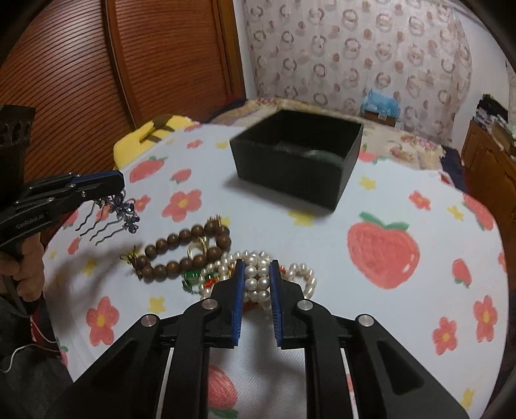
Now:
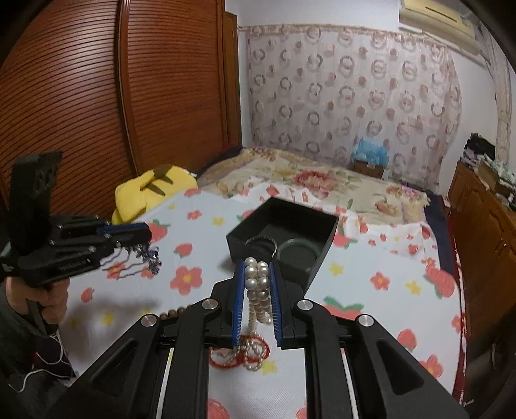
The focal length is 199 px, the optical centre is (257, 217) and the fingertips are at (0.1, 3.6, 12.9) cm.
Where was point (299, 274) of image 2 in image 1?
[330, 171]
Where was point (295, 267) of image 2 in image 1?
[324, 160]
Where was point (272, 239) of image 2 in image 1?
[286, 150]
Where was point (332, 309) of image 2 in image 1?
[371, 226]
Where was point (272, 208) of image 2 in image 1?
[284, 123]
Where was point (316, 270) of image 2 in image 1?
[345, 181]
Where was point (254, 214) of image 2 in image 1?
[264, 122]
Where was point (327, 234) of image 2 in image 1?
[352, 144]
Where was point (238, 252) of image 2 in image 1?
[246, 159]
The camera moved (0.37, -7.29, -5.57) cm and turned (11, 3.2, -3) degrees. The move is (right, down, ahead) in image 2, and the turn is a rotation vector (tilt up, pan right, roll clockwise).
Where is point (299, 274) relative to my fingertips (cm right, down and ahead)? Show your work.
In image 1: (330, 171)
Lens distortion: too large to triangulate
Depth by eye ~ 23.1 cm
Right of the camera ~ 5.1 cm
Down from the camera ~ 7.0 cm
Offset = (right, down, depth) - fingertips = (5.1, 7.0, 23.1) - (0.1, 3.6, 12.9) = (5.0, 3.4, 10.2) cm
If I closed now, would that point be between the fingertips? no
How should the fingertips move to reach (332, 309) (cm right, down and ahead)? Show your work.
In image 1: (371, 226)
Lens distortion: too large to triangulate
Depth by eye ~ 23.2 cm
Right of the camera ~ 10.1 cm
Down from the camera ~ 12.3 cm
Offset = (right, down, depth) - fingertips = (10.1, 12.3, 23.2) - (0.1, 3.6, 12.9) = (10.0, 8.7, 10.3) cm
If I closed now, would that point be between the fingertips? no
